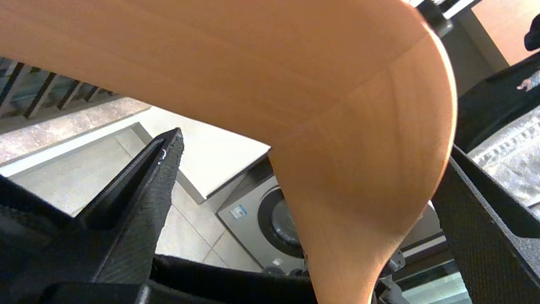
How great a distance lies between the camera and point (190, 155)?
1.760m

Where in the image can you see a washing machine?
(273, 221)

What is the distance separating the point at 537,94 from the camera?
2.749ft

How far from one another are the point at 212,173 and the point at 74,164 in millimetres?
676

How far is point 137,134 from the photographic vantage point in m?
1.812

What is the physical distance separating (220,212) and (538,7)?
1727mm

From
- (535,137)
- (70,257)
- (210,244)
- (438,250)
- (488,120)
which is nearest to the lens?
(70,257)

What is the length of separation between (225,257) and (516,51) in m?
1.694

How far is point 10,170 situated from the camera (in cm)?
108.9

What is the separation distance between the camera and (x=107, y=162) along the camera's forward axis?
1.705 meters

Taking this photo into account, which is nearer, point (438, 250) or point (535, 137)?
point (535, 137)

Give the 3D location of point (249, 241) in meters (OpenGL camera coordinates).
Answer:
(-0.117, -0.529, -1.926)

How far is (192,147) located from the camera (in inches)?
68.90

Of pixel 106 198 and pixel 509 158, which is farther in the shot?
pixel 509 158

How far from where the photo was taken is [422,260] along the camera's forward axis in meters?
1.338

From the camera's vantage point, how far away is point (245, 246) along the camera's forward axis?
195.0 cm

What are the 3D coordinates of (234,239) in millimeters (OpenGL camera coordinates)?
(-210, -524, -1953)
